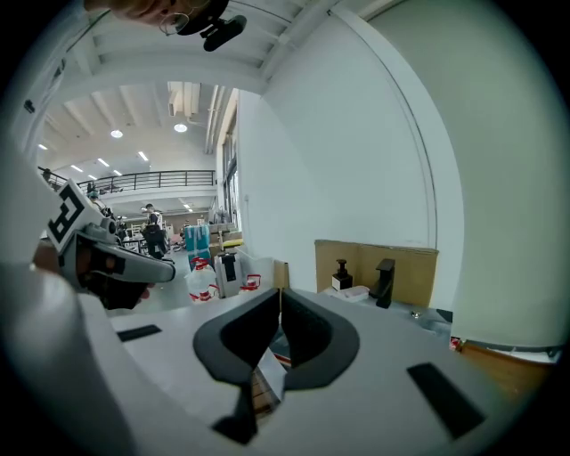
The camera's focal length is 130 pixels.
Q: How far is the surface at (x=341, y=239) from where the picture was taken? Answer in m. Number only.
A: 0.656
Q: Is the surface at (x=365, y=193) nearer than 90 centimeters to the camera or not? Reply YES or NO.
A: YES
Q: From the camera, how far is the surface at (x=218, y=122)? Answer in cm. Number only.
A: 409.7
